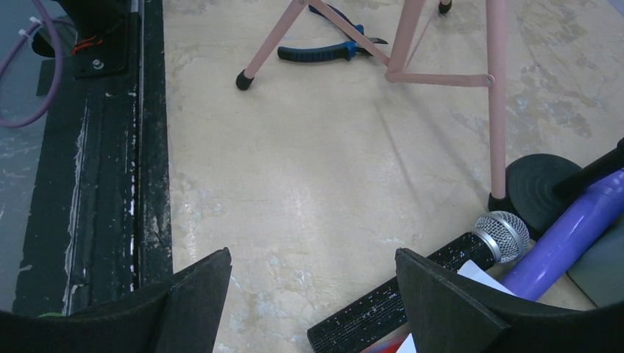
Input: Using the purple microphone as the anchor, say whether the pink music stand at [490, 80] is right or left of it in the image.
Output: Left.
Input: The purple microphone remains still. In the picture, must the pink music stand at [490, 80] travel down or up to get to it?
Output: Down.
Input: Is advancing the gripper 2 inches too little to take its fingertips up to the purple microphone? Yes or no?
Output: Yes.
